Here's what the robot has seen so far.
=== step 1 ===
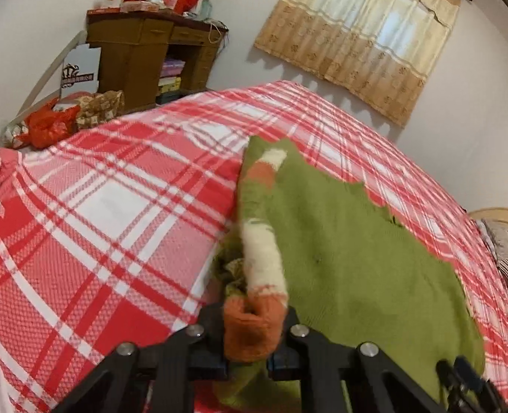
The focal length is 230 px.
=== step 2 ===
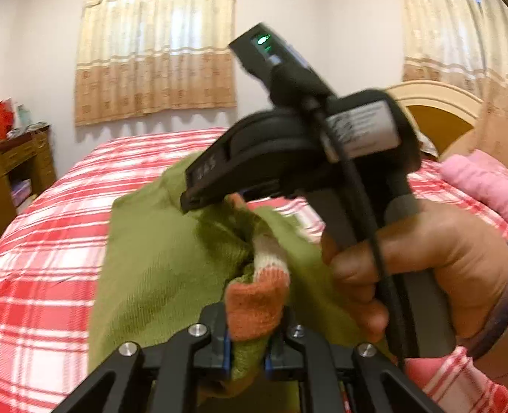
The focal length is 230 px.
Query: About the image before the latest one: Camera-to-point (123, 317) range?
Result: About 3.3 inches
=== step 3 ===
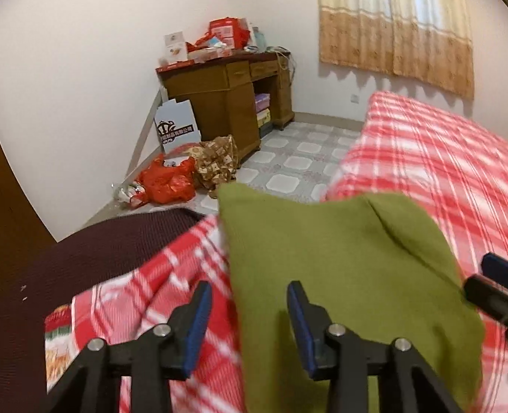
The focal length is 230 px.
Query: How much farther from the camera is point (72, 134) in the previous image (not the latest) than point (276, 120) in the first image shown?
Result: 44.5 inches
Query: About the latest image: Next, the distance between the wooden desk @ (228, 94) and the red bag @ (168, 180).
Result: About 24.9 inches
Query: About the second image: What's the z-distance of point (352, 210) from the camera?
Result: About 4.0 inches
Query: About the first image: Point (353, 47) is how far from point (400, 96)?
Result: About 22.3 inches
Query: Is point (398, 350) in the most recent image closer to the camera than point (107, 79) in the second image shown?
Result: Yes
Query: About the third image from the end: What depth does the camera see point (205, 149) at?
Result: About 8.4 inches
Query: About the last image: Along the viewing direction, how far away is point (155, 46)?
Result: About 46.0 inches
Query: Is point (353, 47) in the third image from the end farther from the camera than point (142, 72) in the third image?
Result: Yes
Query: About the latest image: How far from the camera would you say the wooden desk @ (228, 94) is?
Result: About 49.8 inches
